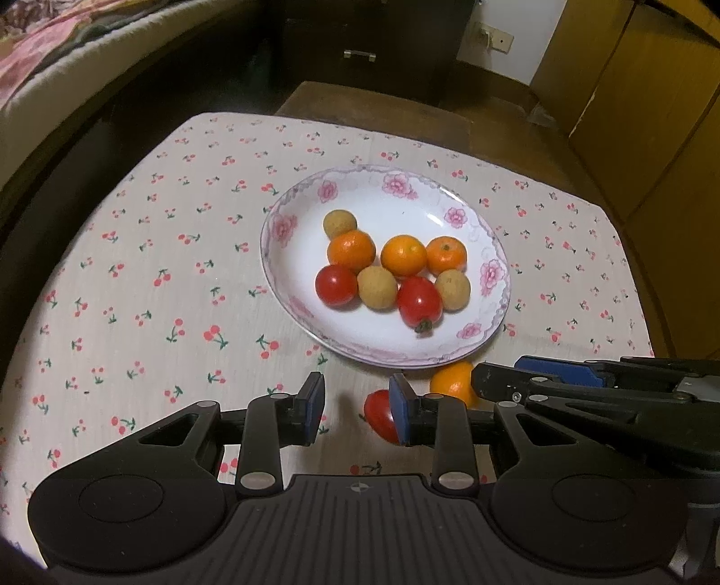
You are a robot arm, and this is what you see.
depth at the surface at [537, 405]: 9.1 centimetres
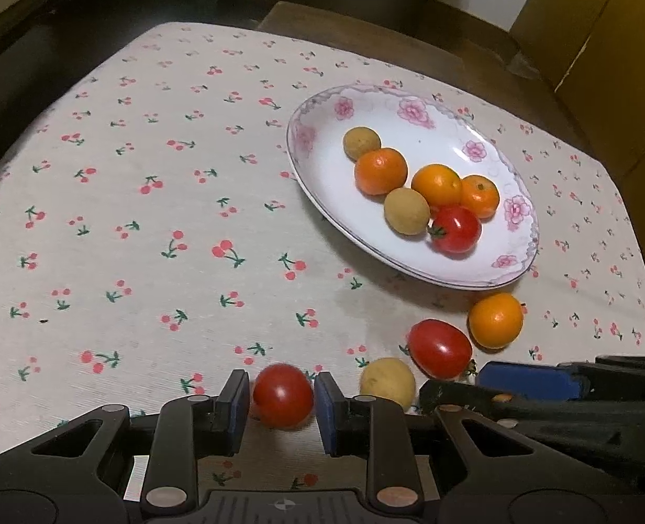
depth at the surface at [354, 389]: 19.2 centimetres
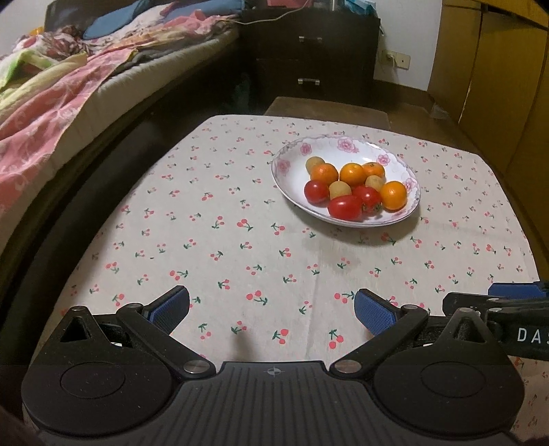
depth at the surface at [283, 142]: 40.8 centimetres
